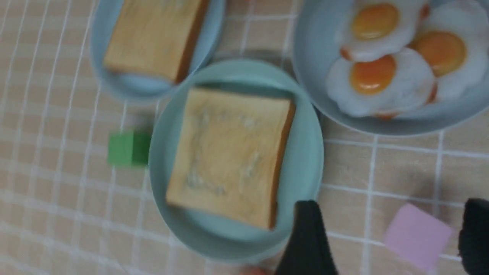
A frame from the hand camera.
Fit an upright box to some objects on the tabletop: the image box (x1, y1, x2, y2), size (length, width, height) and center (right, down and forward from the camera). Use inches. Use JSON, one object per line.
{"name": "green cube", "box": [107, 131, 151, 167], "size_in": [1.7, 1.4, 1.3], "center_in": [-4.8, 0.6, 15.3]}

